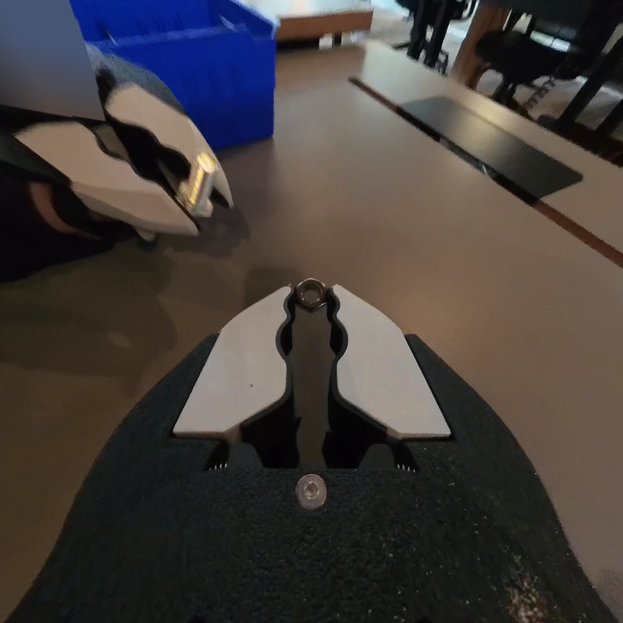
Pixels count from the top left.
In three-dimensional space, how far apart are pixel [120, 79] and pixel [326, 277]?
Somewhere around 0.177 metres.
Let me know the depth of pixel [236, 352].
Approximately 0.085 metres.
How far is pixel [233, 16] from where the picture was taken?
0.314 metres from the camera.
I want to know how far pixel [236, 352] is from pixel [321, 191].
0.252 metres or so.
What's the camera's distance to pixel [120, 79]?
Estimated at 0.149 metres.
